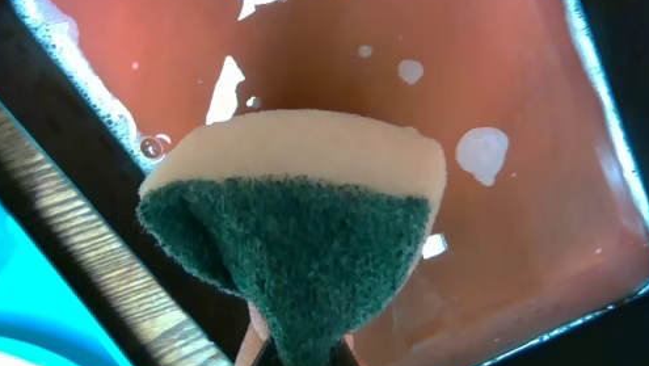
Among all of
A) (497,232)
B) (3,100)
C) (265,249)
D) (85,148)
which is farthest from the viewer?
(497,232)

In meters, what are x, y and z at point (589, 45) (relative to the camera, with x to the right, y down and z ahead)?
(0.099, -0.051, 0.164)

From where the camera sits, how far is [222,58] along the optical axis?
0.159 m

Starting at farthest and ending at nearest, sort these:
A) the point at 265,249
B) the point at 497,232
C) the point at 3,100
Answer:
the point at 497,232 > the point at 3,100 > the point at 265,249

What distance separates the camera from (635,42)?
0.485ft

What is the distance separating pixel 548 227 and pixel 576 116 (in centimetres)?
4.9

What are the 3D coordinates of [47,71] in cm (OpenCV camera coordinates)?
(-9.8, -4.0, 14.6)

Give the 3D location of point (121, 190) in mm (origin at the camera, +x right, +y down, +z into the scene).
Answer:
(-76, 3, 154)

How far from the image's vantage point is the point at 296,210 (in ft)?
0.232

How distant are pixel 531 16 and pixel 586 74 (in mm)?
32

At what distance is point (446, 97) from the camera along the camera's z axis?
0.169 meters

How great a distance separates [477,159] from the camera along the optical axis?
178 mm

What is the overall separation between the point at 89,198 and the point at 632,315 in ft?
0.762

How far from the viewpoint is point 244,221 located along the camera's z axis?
0.072 m

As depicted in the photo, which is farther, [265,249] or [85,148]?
[85,148]

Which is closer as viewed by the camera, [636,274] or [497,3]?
[497,3]

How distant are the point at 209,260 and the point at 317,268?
21 millimetres

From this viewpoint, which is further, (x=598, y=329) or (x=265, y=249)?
(x=598, y=329)

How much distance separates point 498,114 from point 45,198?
0.194 m

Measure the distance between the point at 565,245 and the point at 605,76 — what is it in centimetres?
7.3

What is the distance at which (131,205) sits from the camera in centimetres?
15.6

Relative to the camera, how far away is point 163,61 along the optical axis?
15.7cm

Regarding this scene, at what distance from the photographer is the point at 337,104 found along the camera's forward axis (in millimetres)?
167
